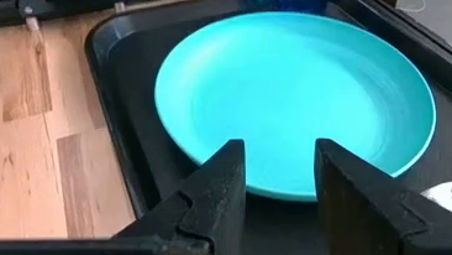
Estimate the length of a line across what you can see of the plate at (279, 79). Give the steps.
Actual size ≈ 24.2 cm
Opposite edges: (157, 107), (434, 107)
Size in the image = 434 − 157 = 277 px
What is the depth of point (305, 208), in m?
0.311
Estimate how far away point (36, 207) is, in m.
0.303
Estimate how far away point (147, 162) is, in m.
0.338
